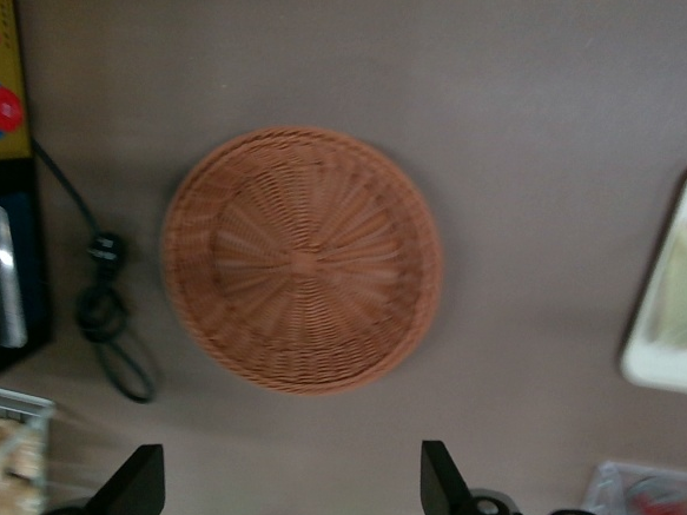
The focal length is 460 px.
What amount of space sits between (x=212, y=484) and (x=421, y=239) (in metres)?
0.460

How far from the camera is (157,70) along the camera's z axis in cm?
49.4

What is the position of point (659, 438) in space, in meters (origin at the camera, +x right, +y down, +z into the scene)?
(0.399, 0.229, 0.556)

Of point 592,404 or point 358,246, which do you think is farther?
point 592,404

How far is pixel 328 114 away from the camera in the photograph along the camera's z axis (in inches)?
19.26

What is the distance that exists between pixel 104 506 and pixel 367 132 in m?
0.430

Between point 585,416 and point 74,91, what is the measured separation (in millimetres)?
708

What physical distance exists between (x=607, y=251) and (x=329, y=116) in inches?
13.43

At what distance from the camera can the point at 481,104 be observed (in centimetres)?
47.1

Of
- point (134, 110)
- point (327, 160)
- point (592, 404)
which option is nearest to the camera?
point (327, 160)

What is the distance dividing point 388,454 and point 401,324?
0.209 m

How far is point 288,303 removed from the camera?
1.761 feet

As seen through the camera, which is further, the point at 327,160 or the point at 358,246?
the point at 358,246

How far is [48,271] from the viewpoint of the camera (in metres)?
0.568

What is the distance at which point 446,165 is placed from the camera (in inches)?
19.34

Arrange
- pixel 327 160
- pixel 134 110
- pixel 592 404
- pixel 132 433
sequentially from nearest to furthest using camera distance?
pixel 327 160, pixel 134 110, pixel 592 404, pixel 132 433

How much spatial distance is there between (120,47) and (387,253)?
0.357 meters

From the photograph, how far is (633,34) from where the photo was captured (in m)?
0.441

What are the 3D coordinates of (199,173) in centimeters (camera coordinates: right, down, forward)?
(-14.4, -8.4, 46.5)

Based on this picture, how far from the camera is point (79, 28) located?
19.31 inches

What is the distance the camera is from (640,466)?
568 mm

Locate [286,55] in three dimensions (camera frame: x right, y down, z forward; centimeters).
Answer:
(-5.8, -20.8, 47.8)

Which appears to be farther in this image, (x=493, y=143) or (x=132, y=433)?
(x=132, y=433)
